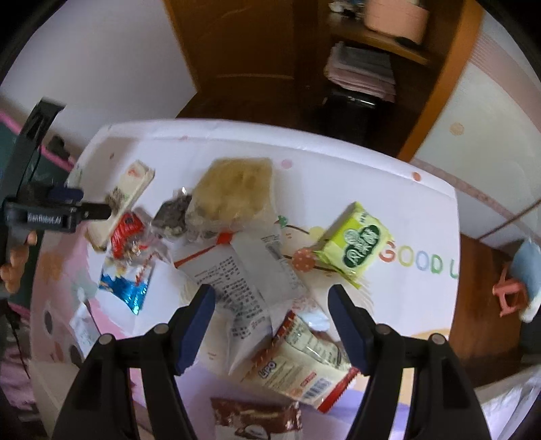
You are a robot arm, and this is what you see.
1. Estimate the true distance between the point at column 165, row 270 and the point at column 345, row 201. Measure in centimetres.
about 18.8 cm
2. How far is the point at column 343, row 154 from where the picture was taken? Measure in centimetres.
about 20.9 cm
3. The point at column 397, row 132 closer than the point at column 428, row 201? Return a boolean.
false
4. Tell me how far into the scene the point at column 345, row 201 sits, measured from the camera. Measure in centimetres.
about 19.0 cm
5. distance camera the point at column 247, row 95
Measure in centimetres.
about 118.1 cm
